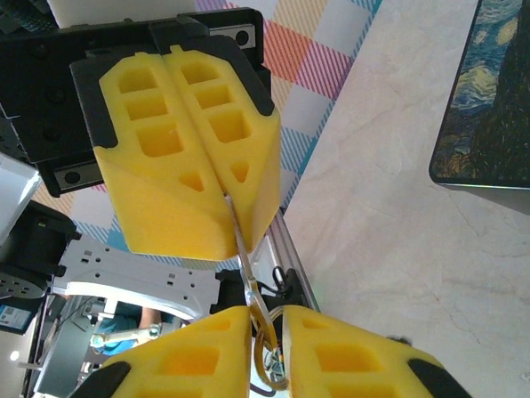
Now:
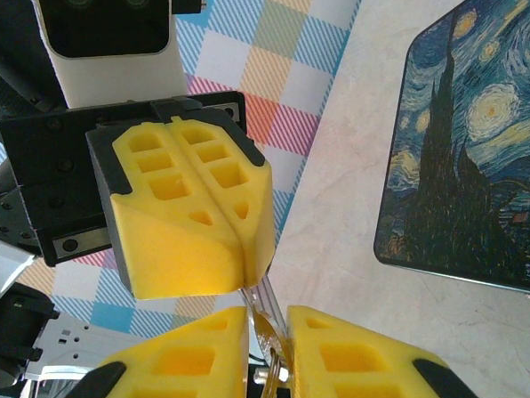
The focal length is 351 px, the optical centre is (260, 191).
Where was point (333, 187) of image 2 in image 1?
[365, 128]
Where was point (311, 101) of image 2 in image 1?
[346, 41]
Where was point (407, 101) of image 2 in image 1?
[487, 14]
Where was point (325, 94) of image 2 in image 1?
[362, 34]
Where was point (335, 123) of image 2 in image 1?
[372, 62]
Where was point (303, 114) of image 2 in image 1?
[336, 54]
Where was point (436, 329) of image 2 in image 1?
[473, 262]
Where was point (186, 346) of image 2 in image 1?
on the gripper
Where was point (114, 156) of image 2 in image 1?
moved
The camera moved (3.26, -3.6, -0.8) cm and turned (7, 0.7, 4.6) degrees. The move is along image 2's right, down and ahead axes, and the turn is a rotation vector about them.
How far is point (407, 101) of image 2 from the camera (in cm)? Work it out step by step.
Same point in image 1: (487, 14)
Lens distortion: small
Corrected for the turn = (487, 14) rotated by (-7, -0.7, -4.6) degrees = (457, 50)
Shift in y = 50 - 101 = -51 px
Pixels from centre = 50 - 191 = -141 px
Depth = (focal length * move down - pixels from centre * move ahead) / shift = (351 * (-3.6) - (-141) * (-0.8)) / (-51) = (-1263.6 - 112.8) / (-51) = -1376.4 / (-51) = 27.0 cm
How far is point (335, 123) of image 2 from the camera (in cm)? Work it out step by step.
Same point in image 1: (372, 62)
Lens distortion: small
Corrected for the turn = (372, 62) rotated by (-7, -0.7, -4.6) degrees = (355, 101)
Shift in y = 101 - 123 = -22 px
Pixels from centre = 101 - 191 = -90 px
Depth = (focal length * move down - pixels from centre * move ahead) / shift = (351 * (-3.6) - (-90) * (-0.8)) / (-22) = (-1263.6 - 72) / (-22) = -1335.6 / (-22) = 60.7 cm
